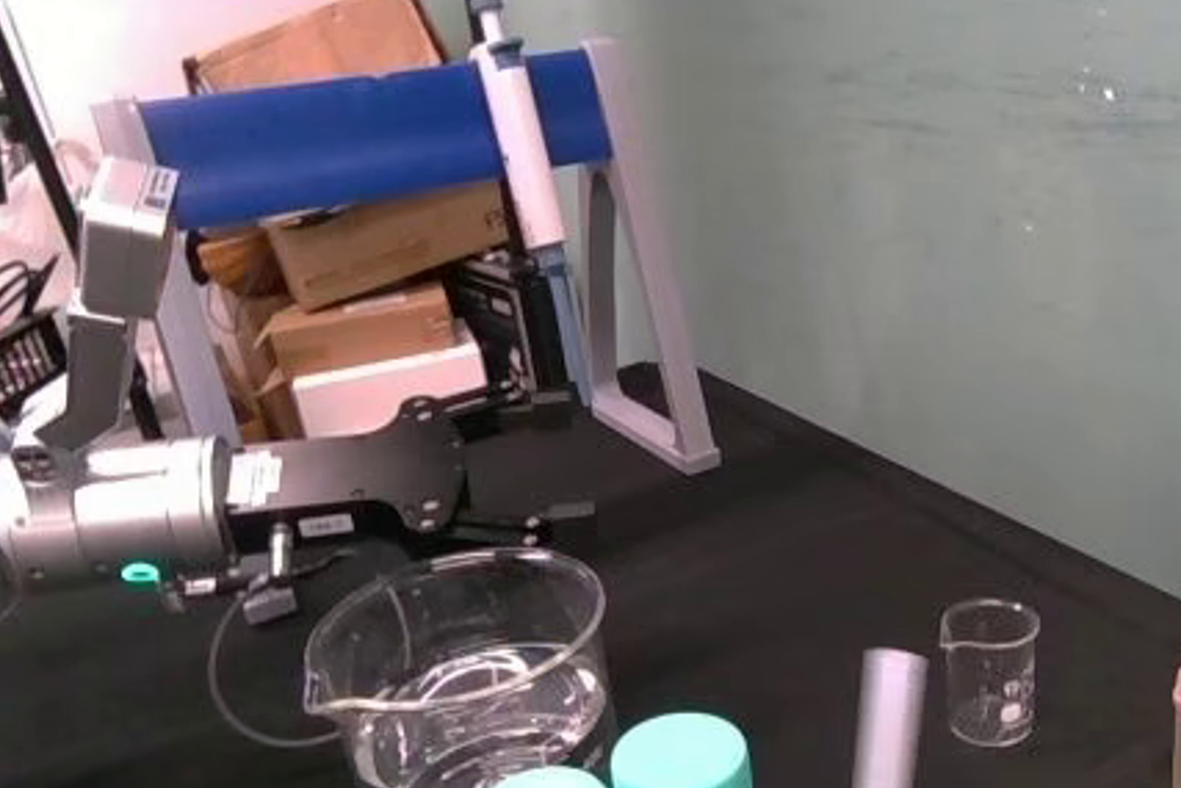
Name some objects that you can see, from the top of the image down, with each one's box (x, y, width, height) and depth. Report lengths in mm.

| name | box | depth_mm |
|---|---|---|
| white plastic tube | [470, 11, 94, 241] | 618 |
| cardboard box | [268, 182, 238, 128] | 1827 |
| cardboard box | [257, 285, 197, 94] | 1784 |
| cardboard box | [290, 326, 197, 111] | 1769 |
| small glass beaker | [940, 597, 100, 150] | 428 |

